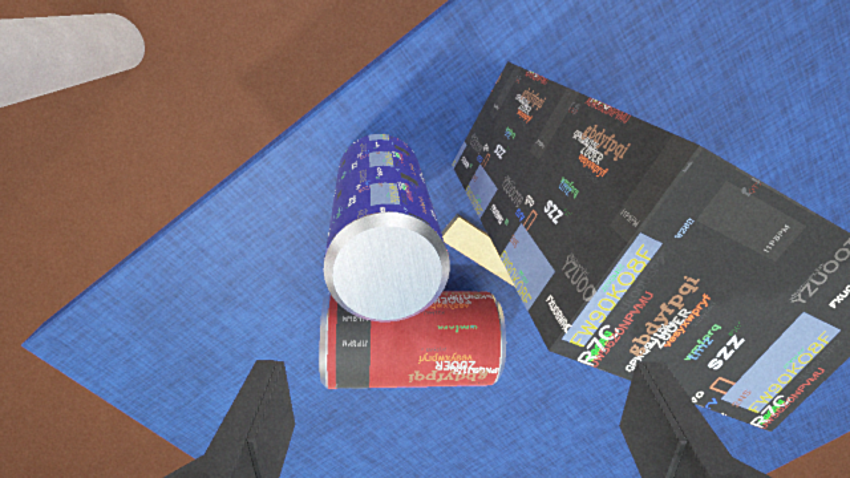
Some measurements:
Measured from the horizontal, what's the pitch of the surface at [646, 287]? 0°
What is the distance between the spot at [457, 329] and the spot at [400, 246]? 5.4 inches
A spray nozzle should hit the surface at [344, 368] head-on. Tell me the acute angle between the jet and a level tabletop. 87°
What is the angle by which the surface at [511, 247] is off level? 90°
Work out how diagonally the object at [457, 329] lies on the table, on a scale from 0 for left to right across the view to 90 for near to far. 4°
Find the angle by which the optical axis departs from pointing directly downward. 27°
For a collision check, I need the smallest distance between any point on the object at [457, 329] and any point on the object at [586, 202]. 2.6 inches
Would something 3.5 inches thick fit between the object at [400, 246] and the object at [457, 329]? No
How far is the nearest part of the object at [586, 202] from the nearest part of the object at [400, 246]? 0.9 inches
